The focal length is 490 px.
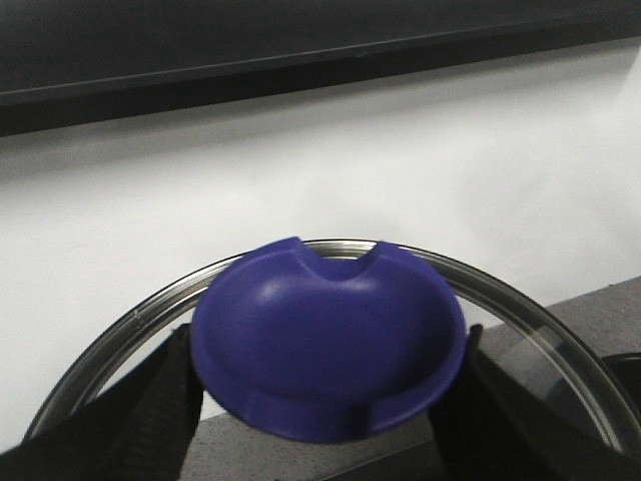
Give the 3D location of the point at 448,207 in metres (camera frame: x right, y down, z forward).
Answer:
(0.116, -0.012, 0.453)

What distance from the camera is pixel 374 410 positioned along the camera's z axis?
3.39 inches

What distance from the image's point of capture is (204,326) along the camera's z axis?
0.10m

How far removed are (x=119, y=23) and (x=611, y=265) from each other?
557 millimetres

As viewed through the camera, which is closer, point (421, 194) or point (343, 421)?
point (343, 421)

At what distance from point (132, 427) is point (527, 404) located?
0.201ft

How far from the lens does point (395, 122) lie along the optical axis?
39.7 cm

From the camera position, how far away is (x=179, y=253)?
1.240 ft

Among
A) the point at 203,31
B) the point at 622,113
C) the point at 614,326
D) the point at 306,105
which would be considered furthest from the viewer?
the point at 614,326

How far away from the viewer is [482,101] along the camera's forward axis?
41.7 centimetres

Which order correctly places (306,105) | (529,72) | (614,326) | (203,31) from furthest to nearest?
(614,326), (529,72), (306,105), (203,31)

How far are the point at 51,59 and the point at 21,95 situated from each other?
24 mm

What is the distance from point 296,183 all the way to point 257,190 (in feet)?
0.10

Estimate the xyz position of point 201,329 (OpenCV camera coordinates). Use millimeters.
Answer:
(-24, 22, 99)

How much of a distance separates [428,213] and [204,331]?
37.1cm

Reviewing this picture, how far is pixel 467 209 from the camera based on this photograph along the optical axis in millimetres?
462

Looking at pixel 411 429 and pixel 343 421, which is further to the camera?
pixel 411 429

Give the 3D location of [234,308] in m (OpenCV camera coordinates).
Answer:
(-0.019, 0.019, 0.106)

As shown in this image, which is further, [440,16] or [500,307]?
[440,16]

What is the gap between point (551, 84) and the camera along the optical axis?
0.43 meters

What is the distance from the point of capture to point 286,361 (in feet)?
0.33

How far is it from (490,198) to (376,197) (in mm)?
120

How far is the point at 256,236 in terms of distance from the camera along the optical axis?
0.40 meters
